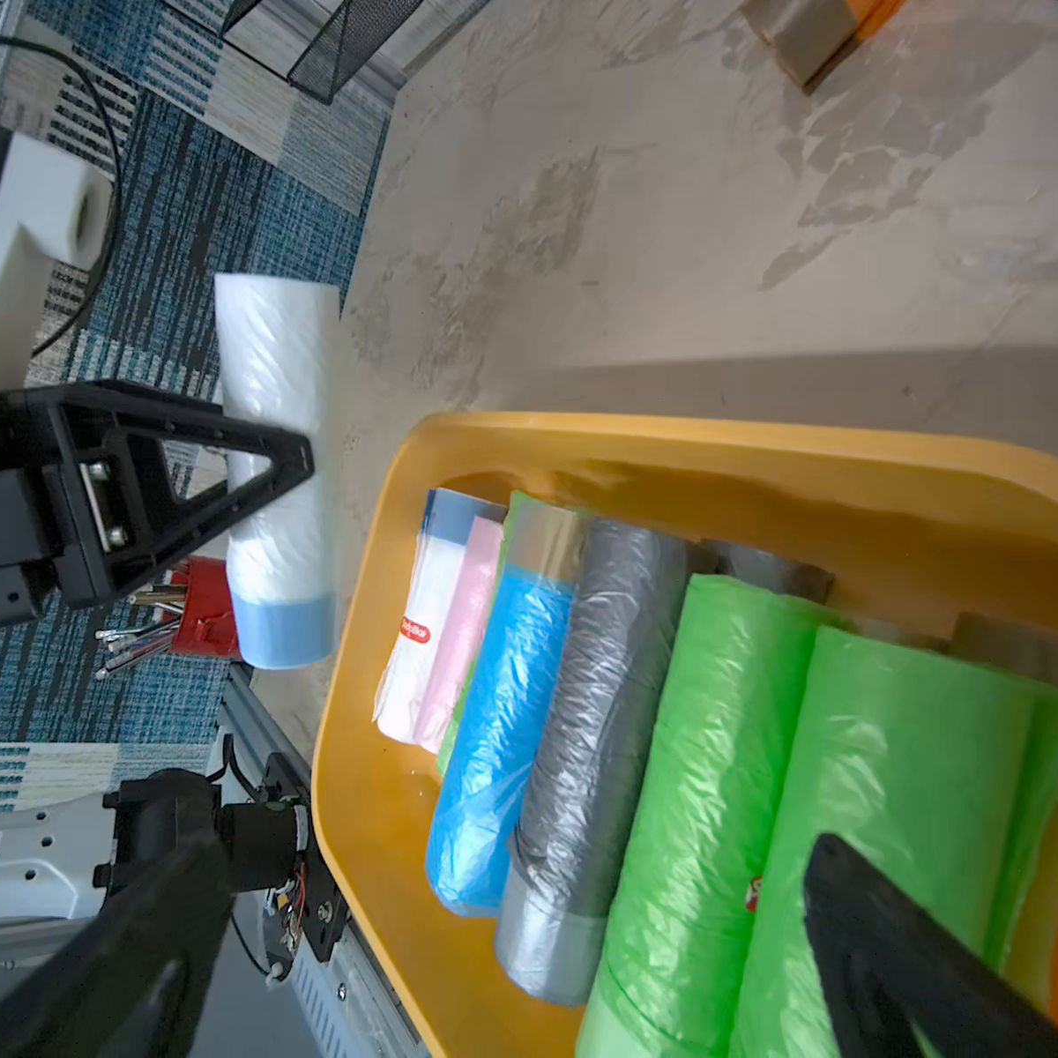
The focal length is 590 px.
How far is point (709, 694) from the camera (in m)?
0.170
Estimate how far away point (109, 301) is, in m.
0.654
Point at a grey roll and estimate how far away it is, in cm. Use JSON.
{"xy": [638, 563], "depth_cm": 19.8}
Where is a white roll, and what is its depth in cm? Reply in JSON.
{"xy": [279, 317], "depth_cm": 21.5}
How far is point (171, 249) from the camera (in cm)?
68.1
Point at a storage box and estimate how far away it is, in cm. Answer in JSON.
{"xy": [943, 526], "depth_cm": 18.5}
